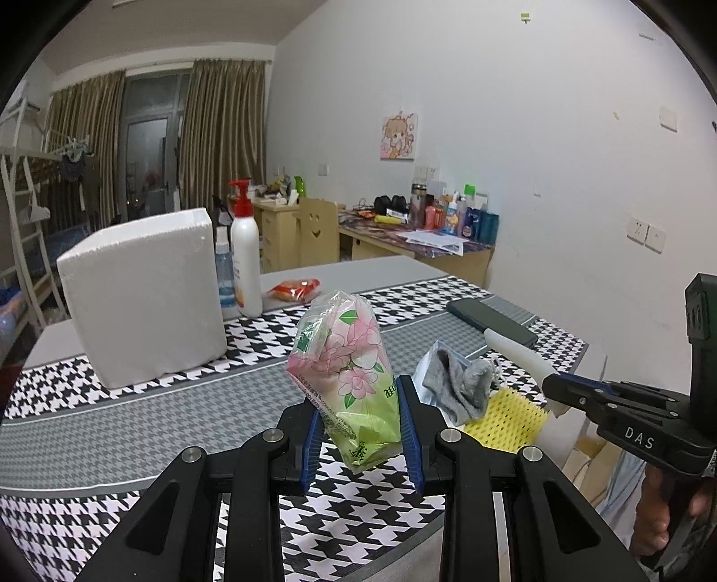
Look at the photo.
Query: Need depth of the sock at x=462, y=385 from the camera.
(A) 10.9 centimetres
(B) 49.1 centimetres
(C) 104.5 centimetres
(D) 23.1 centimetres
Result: D
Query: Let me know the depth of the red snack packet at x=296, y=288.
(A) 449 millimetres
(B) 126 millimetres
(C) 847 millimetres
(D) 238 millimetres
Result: A
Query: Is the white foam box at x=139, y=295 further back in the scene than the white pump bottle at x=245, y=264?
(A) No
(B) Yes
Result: A
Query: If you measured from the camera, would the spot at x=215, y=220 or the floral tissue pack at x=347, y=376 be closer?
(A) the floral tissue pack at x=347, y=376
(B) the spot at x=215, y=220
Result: A
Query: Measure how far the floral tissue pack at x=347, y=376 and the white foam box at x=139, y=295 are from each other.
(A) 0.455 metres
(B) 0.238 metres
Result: B
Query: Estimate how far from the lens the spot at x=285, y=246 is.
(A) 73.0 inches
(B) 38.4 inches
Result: A
